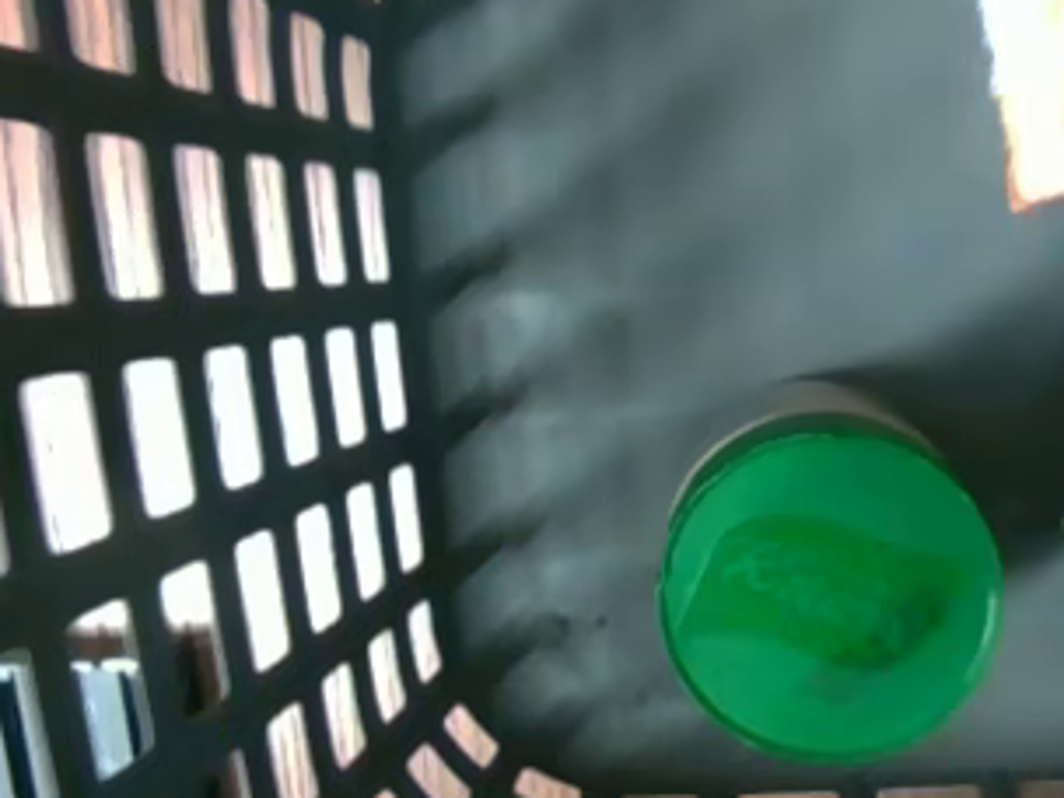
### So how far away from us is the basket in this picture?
17 cm.

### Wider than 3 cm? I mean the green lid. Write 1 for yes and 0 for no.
1

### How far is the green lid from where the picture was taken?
21 cm.

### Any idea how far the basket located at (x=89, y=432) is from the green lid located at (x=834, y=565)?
13 cm.

